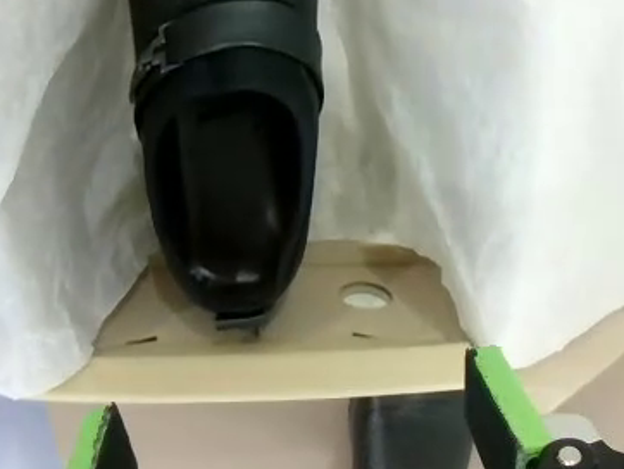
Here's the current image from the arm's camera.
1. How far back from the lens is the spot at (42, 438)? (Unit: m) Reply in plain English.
1.492 m.
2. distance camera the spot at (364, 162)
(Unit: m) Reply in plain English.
It's roughly 0.347 m from the lens.
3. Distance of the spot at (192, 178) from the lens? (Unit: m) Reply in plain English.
Approximately 0.250 m.
